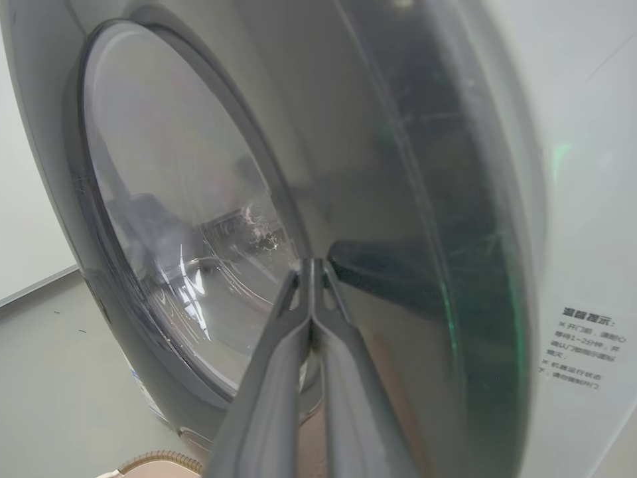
<question>Between the spot at (617, 341) and the spot at (610, 416), how far is it? Give it in centimeters. Answer in JSON.</question>
<answer>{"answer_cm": 4}</answer>
<question>Give me the range from the camera to the spot at (610, 416). Give it in centimeters. Answer in JSON.</question>
<answer>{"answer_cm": 14}</answer>
<question>I'd like the distance from the camera to the spot at (563, 295). Give it in centimeters. Answer in JSON.</question>
<answer>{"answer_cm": 13}</answer>
<question>Distance from camera to the spot at (564, 352) minus distance to the spot at (602, 203): what is it? Give it in centimeters. Answer in JSON.</question>
<answer>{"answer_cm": 3}</answer>
